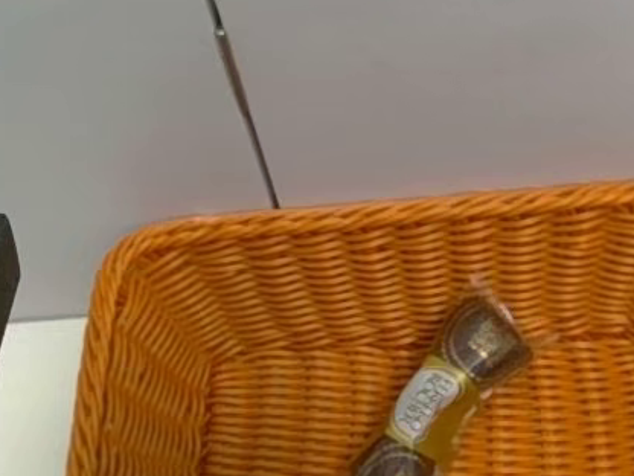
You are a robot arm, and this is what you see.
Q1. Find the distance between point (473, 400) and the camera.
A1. Roughly 46.2 cm.

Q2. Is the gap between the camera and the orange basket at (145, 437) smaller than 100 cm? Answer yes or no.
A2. Yes.

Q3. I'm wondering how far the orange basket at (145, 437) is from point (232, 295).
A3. Roughly 8.5 cm.

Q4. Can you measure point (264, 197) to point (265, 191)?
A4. Roughly 0.5 cm.

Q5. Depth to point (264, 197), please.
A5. Roughly 47.2 cm.

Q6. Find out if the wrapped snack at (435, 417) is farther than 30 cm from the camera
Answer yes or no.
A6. Yes.

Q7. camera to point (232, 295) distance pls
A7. Roughly 49.9 cm.

